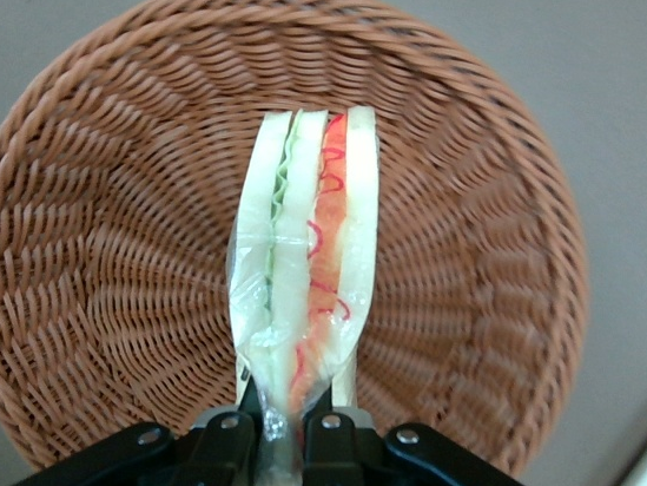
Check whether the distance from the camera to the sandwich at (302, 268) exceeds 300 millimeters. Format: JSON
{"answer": false}

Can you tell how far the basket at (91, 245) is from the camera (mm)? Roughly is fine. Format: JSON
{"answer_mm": 254}

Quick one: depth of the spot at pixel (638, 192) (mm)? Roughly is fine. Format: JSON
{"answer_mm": 255}

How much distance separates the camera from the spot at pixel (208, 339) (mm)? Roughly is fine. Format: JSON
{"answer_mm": 265}

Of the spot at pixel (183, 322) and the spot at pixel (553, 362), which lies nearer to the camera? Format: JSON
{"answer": "spot at pixel (553, 362)"}

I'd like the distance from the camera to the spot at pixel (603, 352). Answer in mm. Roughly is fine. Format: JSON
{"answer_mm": 274}

